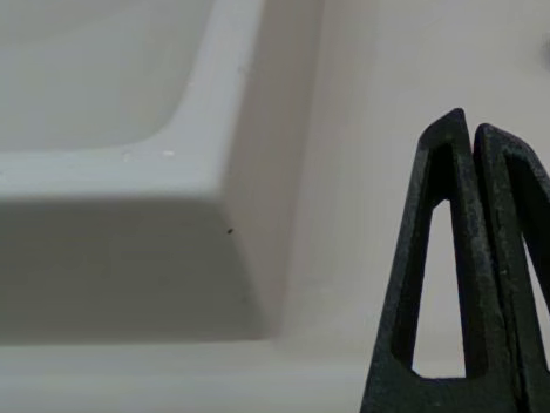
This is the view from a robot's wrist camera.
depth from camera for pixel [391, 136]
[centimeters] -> 26.4 cm.
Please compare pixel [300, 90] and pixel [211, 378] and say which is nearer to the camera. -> Pixel [211, 378].
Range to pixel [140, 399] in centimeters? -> 20.5 cm.
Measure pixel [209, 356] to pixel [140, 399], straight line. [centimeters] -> 2.0 cm.
